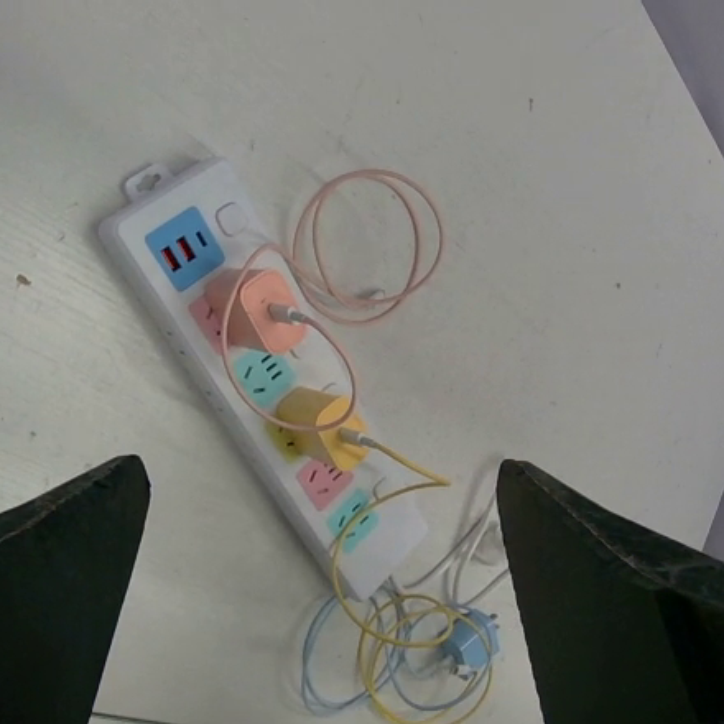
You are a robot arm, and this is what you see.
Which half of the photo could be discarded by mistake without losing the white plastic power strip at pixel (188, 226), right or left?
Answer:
Right.
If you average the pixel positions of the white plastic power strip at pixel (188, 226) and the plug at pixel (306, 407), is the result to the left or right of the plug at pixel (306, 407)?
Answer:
Left.
